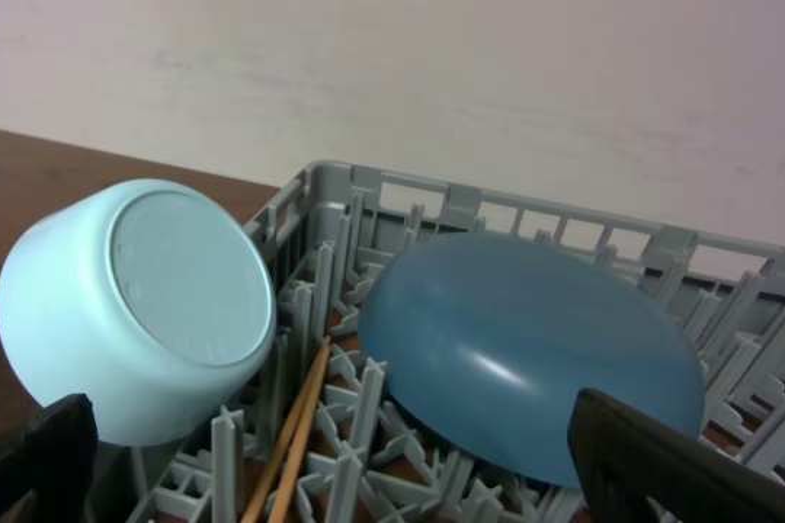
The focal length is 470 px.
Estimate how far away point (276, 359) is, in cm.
24.6
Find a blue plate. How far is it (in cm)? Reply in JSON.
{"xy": [503, 326], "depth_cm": 23.7}
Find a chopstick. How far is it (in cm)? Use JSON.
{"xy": [316, 372], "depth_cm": 32.0}
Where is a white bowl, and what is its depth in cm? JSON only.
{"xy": [135, 305], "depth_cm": 16.9}
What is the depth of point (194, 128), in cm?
65.2
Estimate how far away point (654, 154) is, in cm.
51.2
